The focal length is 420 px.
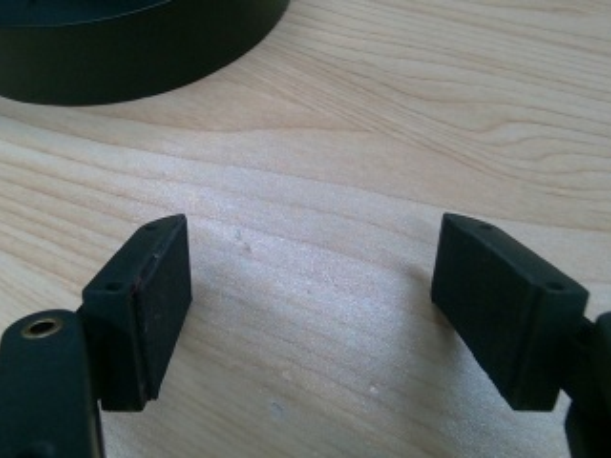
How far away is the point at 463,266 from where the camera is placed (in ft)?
0.275

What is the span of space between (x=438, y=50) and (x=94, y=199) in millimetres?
128

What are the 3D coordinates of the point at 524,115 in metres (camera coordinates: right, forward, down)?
(0.071, 0.139, -0.037)

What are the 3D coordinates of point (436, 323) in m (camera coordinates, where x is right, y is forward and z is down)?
(0.032, 0.104, 0.023)

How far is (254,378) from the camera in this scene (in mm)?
96

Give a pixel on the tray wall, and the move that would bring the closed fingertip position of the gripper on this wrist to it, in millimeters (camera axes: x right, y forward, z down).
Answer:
(102, 65), offset (-63, 8, -56)

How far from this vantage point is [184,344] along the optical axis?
0.099 metres

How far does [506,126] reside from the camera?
0.136m

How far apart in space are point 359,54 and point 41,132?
11.2 cm

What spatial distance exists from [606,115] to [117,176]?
156mm

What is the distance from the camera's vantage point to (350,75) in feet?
0.475

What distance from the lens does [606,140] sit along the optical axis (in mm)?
135

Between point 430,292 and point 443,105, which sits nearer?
point 430,292

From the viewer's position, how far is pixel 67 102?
0.132 m

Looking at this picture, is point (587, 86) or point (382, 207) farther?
point (587, 86)

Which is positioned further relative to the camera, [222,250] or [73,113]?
[73,113]

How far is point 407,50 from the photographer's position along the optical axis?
152 millimetres

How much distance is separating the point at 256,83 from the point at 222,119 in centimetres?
2.0
